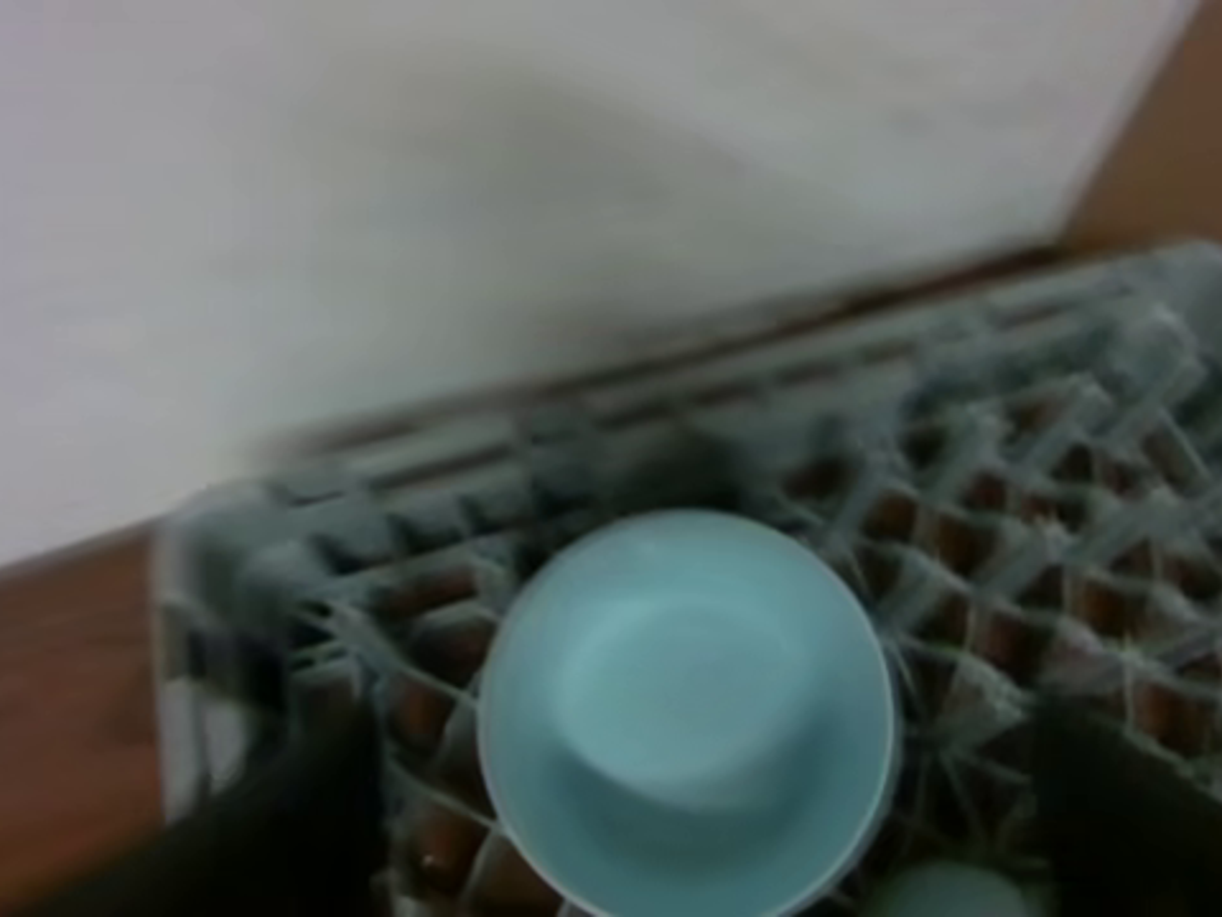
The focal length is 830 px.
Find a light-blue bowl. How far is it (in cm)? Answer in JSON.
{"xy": [691, 717], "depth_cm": 26.8}
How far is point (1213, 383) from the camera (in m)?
0.42
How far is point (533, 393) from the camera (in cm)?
44.0
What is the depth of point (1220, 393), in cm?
41.8
